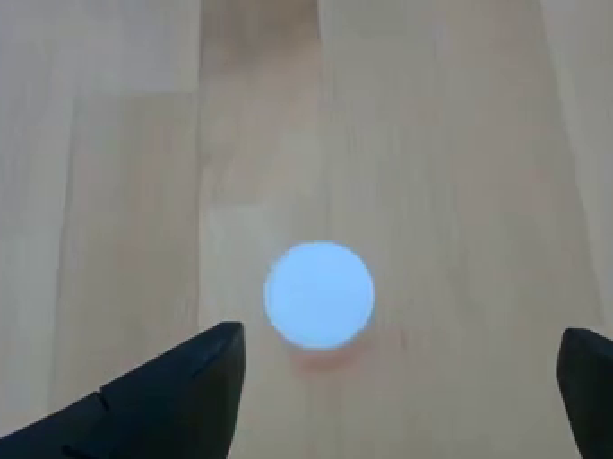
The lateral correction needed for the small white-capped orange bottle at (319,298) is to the left.
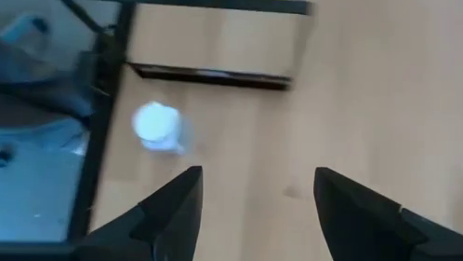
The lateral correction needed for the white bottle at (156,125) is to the left.
